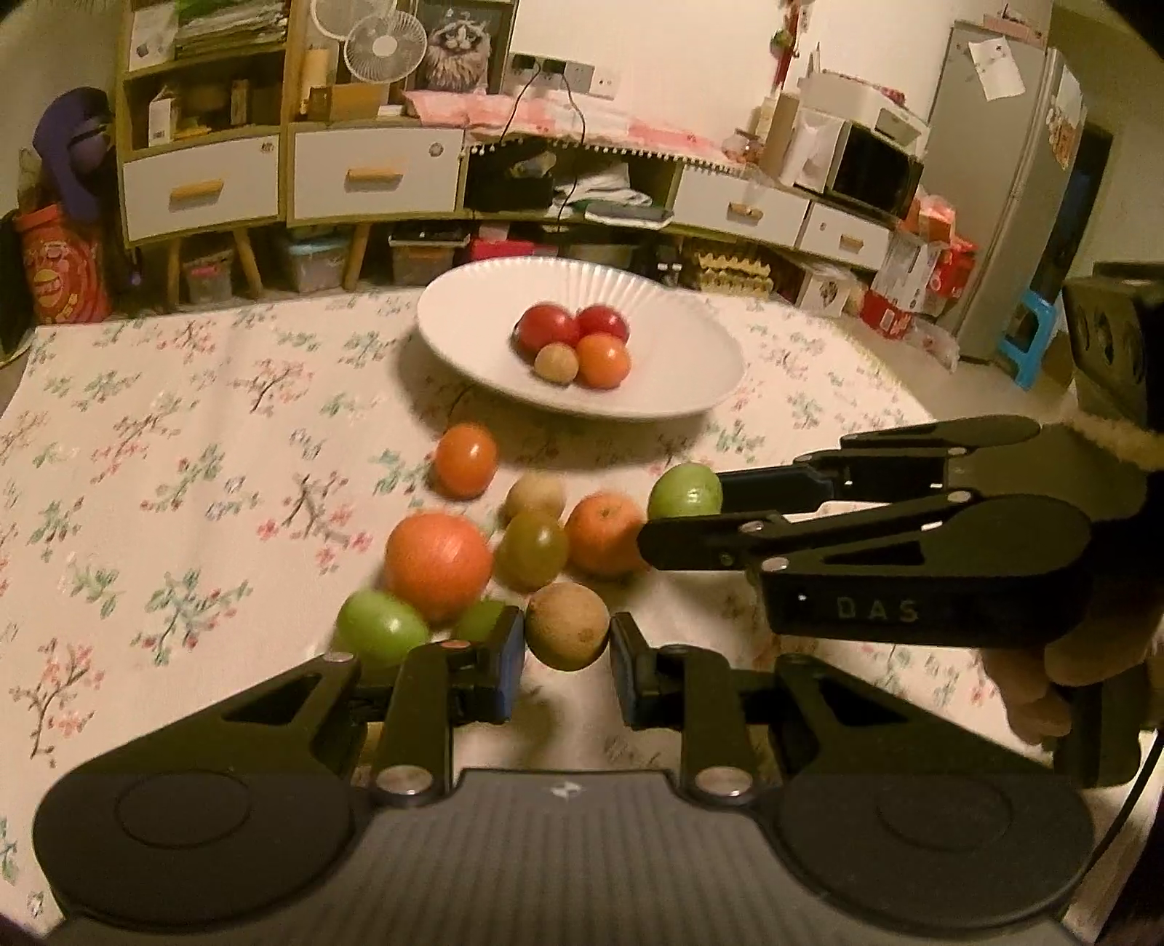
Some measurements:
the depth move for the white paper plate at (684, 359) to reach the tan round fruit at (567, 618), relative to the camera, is closer
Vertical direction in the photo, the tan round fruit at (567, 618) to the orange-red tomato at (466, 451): up.
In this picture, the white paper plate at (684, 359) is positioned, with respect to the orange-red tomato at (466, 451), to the right.
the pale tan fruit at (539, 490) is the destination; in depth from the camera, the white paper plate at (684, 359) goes closer
